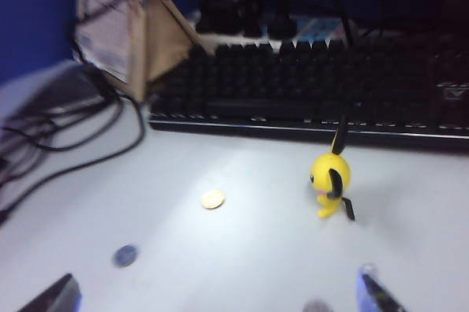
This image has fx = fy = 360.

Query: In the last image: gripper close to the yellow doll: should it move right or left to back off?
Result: Left.
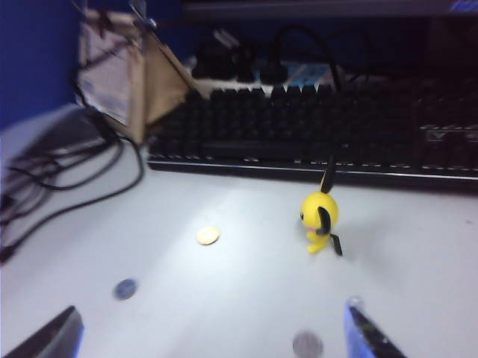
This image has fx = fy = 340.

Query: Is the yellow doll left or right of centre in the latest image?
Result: Right.
